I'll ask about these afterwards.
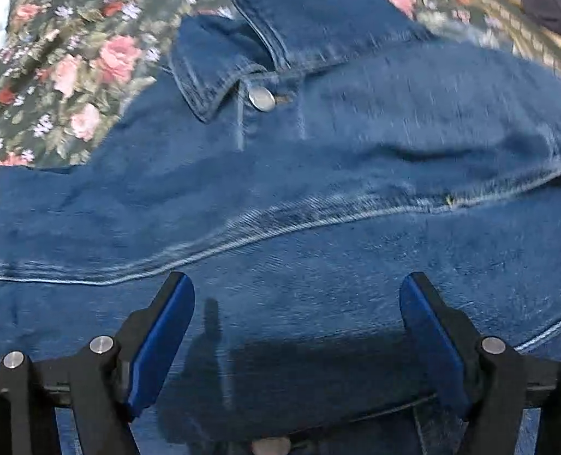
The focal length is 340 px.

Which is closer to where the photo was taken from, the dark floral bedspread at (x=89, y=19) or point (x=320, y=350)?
point (x=320, y=350)
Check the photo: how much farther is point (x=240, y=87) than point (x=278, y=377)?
7.5 centimetres
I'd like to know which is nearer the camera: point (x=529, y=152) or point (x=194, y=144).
point (x=529, y=152)
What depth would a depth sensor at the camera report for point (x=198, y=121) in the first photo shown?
22.5 centimetres
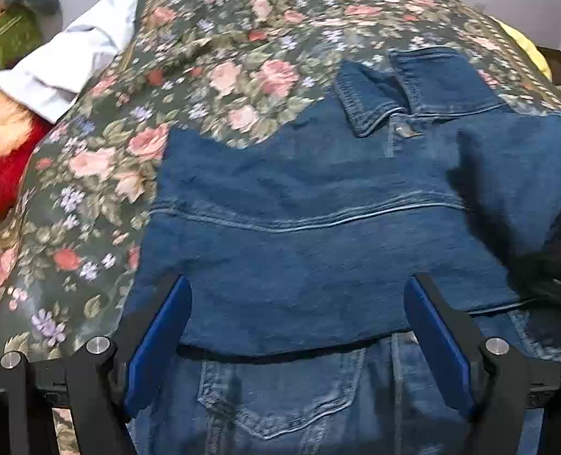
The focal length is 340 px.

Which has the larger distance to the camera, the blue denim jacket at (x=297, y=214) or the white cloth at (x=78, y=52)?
the white cloth
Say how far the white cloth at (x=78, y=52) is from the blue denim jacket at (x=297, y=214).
50.8 centimetres
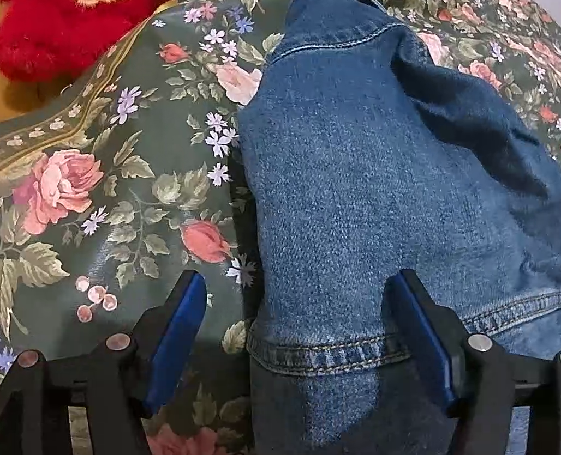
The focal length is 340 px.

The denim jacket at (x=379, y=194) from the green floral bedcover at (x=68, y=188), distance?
14.4 centimetres
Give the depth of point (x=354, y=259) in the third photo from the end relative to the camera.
14.6 centimetres
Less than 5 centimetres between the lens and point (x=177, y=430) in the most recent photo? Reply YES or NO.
NO
